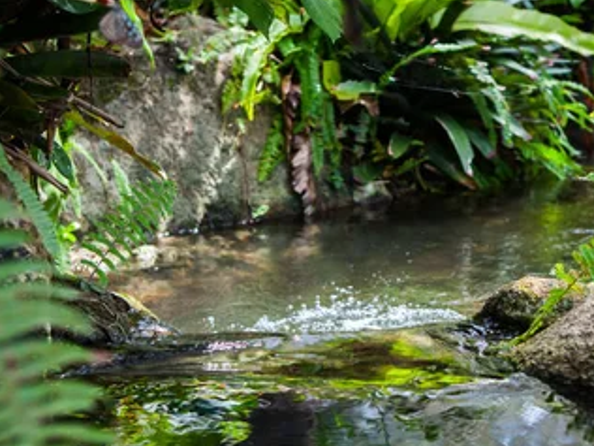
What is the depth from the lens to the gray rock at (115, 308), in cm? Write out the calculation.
Edge pixels: (70, 281), (172, 334)
Actual size across the view: about 32.3 cm
Apparent size = sqrt((172 - 70)^2 + (334 - 281)^2) = 115 px
Focal length: about 870 px
Depth = focal length * actual size / apparent size = 870 * 32.3 / 115 = 244.4 cm
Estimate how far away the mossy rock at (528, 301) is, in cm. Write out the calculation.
Edge pixels: (482, 322), (578, 287)
Actual size across the view: about 30.8 cm
Apparent size = sqrt((578 - 482)^2 + (322 - 287)^2) = 102 px
Depth = focal length * actual size / apparent size = 870 * 30.8 / 102 = 262.7 cm
